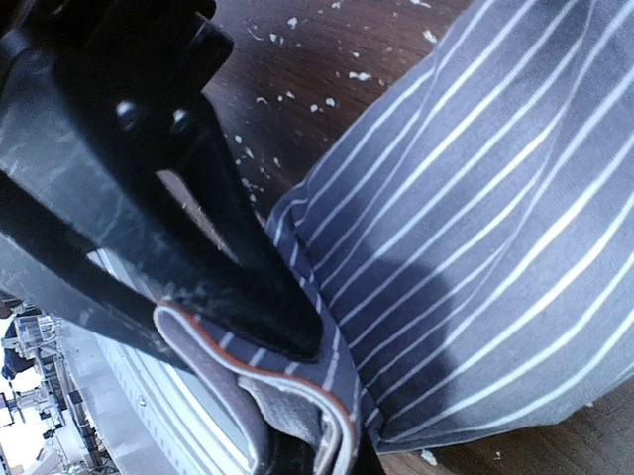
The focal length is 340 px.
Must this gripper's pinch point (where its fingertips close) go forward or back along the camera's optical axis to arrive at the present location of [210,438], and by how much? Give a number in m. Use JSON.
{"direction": "forward", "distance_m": 0.083}

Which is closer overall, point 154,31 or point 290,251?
point 154,31

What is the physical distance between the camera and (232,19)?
0.118 metres

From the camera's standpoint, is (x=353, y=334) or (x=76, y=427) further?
(x=76, y=427)

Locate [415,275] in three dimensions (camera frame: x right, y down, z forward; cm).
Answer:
(2.3, 1.0, 7.8)

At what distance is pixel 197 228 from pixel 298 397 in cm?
3.9

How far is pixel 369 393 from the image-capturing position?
82 millimetres

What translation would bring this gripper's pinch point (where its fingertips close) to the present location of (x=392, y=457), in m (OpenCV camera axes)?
(0.023, 0.023, 0.006)

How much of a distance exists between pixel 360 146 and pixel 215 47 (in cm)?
5.1

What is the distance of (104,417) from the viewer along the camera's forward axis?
15.13 inches

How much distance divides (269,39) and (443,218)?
0.088m

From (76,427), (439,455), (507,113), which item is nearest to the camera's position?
(507,113)

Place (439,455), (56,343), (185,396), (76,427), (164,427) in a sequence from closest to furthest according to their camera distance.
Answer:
(439,455) < (185,396) < (164,427) < (56,343) < (76,427)

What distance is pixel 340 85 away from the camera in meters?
0.093

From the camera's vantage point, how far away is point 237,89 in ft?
0.394

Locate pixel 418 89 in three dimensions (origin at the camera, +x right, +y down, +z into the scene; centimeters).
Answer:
(2.4, -3.6, 7.6)

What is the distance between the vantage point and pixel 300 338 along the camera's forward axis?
7.0 cm

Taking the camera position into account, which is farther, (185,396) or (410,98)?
(185,396)

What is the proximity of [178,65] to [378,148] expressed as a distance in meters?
0.059

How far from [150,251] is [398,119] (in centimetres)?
6.4

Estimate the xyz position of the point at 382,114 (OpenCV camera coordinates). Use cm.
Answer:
(1.6, -3.2, 8.4)

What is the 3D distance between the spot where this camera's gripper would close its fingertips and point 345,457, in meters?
0.040

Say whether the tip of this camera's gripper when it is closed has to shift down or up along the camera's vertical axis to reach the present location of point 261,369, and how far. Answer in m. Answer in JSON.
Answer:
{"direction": "up", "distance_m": 0.029}

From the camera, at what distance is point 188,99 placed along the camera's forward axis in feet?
0.271

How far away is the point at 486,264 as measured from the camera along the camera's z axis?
6.6 cm

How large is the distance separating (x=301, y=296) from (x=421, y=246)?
31 millimetres

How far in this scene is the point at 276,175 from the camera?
0.112m
